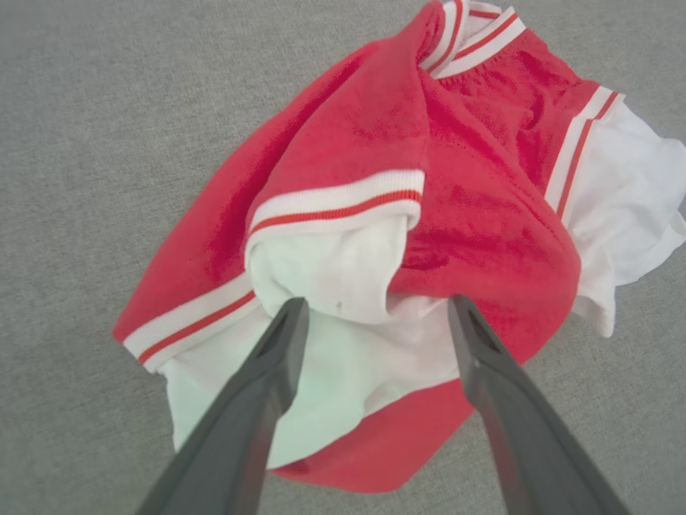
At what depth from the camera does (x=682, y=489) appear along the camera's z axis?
17.7 cm

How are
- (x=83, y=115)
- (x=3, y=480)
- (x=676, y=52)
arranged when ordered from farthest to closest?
1. (x=676, y=52)
2. (x=83, y=115)
3. (x=3, y=480)

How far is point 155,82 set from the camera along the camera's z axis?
207mm

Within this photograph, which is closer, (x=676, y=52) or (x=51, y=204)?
(x=51, y=204)

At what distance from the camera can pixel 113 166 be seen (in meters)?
0.192

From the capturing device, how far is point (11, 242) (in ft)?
0.592

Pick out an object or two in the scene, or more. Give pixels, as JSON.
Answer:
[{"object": "garment", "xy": [486, 215]}]

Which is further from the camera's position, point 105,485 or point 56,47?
point 56,47

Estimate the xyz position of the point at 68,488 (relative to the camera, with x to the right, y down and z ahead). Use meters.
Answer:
(-0.120, 0.101, 0.162)

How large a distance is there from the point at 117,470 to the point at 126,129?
0.550 ft

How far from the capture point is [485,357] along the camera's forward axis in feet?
0.254

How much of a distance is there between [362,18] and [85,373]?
10.22 inches

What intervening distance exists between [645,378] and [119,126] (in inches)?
13.00

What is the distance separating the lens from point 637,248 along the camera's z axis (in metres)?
0.175

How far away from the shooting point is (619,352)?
0.604ft

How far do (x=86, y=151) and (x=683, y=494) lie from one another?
387 mm

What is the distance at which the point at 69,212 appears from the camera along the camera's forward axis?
185 millimetres

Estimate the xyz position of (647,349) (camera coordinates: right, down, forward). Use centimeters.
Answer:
(18.0, 5.5, 18.6)
